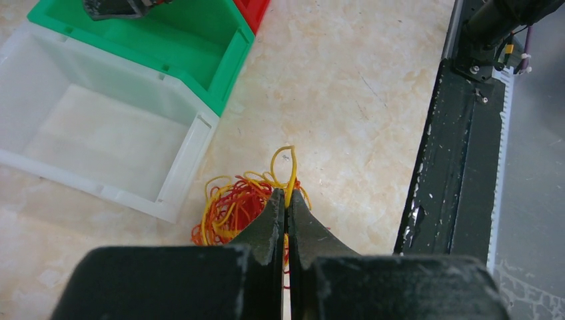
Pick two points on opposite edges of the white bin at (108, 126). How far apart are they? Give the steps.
Actual size ≈ 12.3 cm
Edge pixels: (71, 186), (119, 57)
Size in pixels = sqrt((119 - 71)^2 + (186 - 57)^2) = 138 px
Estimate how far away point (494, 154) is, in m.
0.42
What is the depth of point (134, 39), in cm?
35.2
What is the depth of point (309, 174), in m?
0.35
